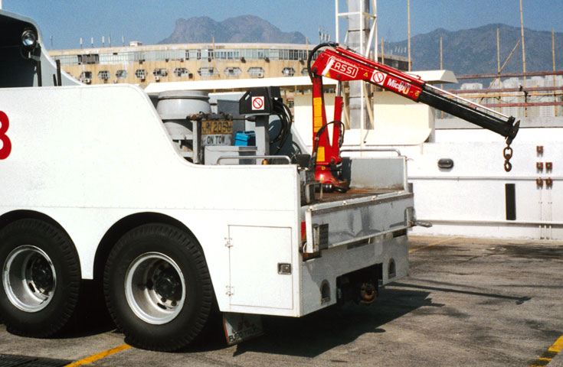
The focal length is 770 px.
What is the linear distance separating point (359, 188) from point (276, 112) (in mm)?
1308

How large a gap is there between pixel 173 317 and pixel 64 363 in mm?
946

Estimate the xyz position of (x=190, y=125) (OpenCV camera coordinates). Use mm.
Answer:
(-877, -564, 7430)

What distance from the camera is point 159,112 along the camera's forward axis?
24.5ft

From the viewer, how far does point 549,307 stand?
8359 millimetres

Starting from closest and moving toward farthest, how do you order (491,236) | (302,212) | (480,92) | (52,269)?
(302,212), (52,269), (491,236), (480,92)

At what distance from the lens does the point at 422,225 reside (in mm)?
8320

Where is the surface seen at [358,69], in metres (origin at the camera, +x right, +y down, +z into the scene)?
(1.05, -1.54, 10.45)

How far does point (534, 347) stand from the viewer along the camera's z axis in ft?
22.0

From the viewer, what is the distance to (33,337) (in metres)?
7.16

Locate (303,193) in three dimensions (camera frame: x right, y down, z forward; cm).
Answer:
(18, 8, 615)

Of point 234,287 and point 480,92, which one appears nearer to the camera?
point 234,287

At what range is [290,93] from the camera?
28031 mm

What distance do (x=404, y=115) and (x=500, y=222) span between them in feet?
21.9

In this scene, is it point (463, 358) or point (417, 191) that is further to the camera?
point (417, 191)

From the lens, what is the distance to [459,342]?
6855mm

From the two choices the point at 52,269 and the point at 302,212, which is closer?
the point at 302,212

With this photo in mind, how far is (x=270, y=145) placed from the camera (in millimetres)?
8695

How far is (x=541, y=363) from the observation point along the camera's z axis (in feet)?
20.4

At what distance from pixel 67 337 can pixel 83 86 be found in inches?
91.8

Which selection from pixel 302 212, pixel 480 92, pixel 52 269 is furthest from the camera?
pixel 480 92

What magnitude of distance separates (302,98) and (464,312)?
1426 cm

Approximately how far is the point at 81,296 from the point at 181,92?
212 cm
